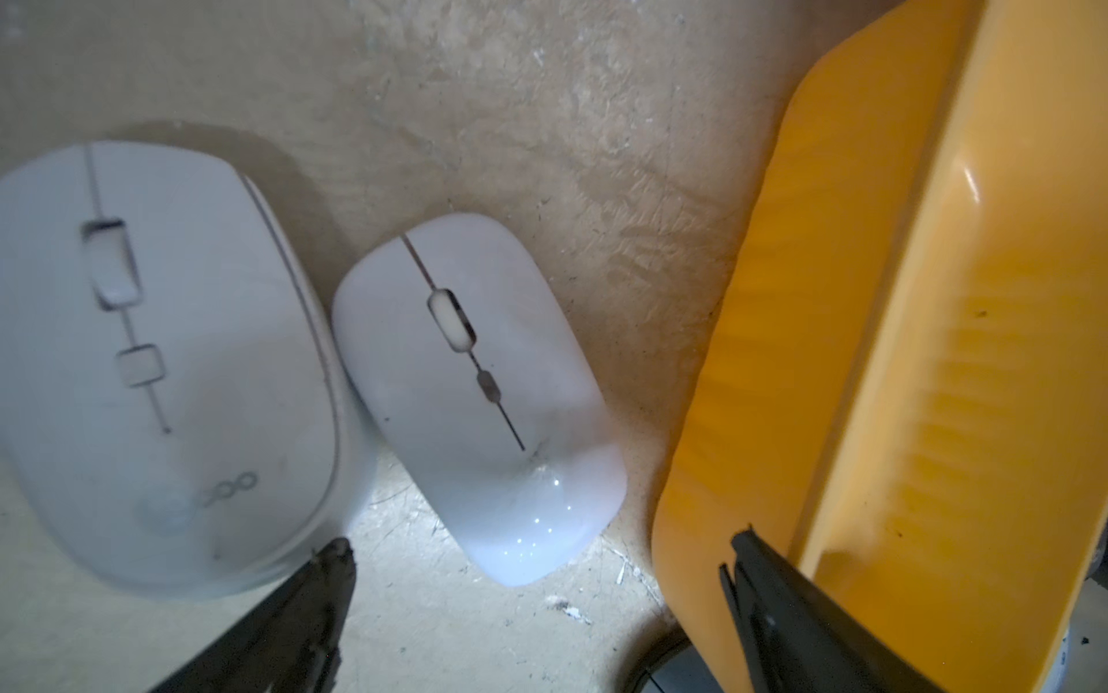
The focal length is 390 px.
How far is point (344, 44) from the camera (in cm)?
10.1
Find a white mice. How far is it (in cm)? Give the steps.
Location: (463, 359)
Edge pixels: (395, 239), (577, 552)
Span in pixels = √((577 - 395)² + (552 - 239)²) = 362 px
Physical span ≈ 9.4 cm
Depth = focal length · physical span / span in pixels = 390 · 9.4 / 362 = 10.1 cm
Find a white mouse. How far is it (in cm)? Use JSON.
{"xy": [190, 443], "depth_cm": 7.7}
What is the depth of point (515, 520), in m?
0.101
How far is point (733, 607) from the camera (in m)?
0.096
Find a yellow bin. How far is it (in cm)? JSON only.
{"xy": [894, 431], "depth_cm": 20.5}
